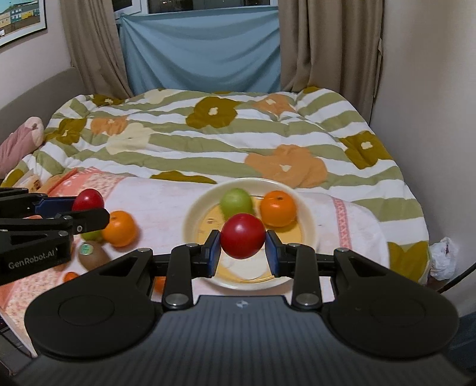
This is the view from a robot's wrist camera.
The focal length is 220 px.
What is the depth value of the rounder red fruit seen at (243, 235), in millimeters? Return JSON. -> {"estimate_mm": 131}
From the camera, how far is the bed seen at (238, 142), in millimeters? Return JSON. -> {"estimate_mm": 842}
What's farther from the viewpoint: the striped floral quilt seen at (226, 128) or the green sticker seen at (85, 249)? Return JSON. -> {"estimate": "striped floral quilt"}
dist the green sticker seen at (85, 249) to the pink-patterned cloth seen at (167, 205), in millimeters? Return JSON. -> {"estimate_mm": 169}
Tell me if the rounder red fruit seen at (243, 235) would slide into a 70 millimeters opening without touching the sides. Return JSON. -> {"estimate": true}
